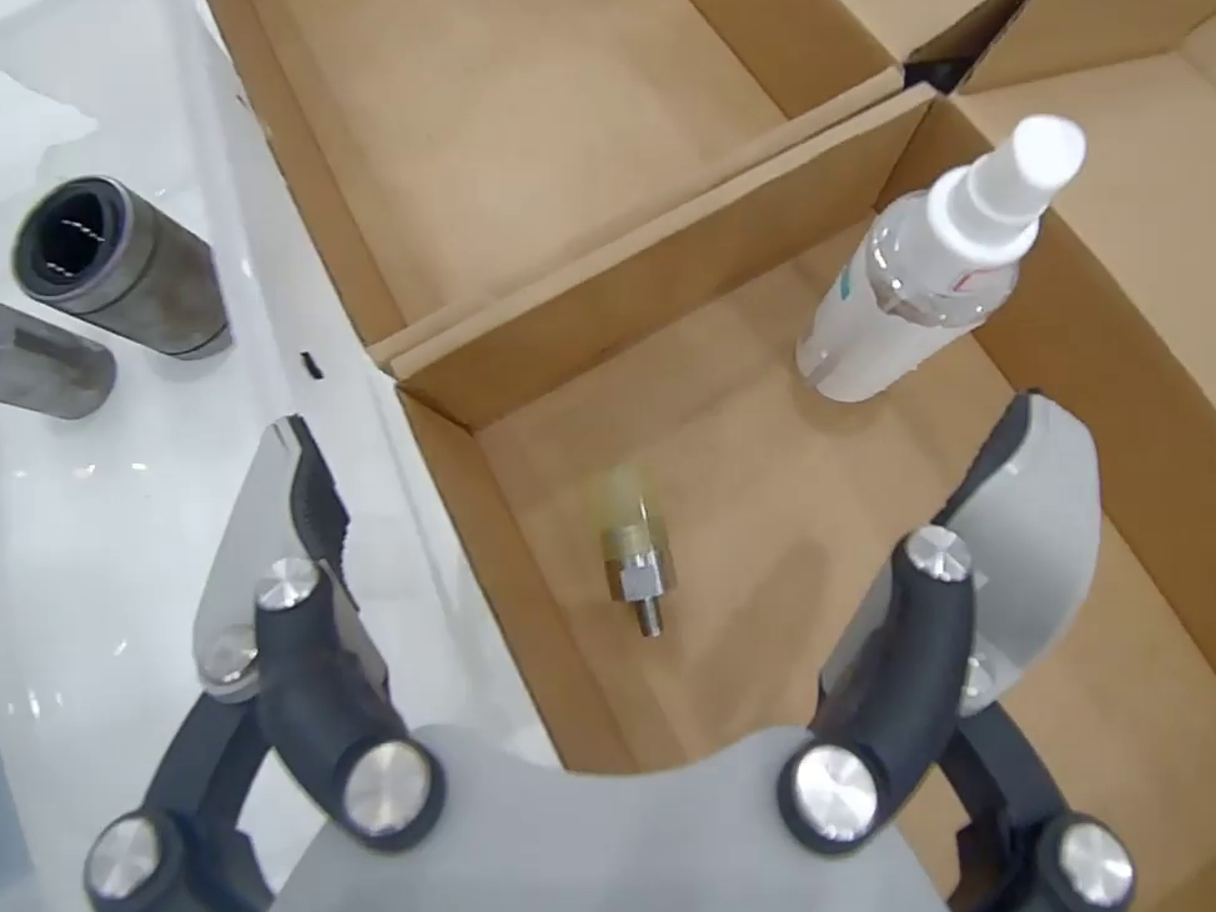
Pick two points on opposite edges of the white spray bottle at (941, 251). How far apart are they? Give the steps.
Actual size ≈ 3.9 cm
Edges: (902, 194), (987, 319)
Apparent size = √((987 - 902)² + (319 - 194)²) = 151 px
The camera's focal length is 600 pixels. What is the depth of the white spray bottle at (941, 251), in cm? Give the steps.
Distance from the camera = focal length · actual size / apparent size = 600 · 3.9 / 151 = 15.5 cm
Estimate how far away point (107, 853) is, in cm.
6.2
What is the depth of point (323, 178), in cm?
26.1
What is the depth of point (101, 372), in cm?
25.6
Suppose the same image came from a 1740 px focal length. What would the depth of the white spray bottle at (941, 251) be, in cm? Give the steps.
Distance from the camera = focal length · actual size / apparent size = 1740 · 3.9 / 151 = 44.9 cm
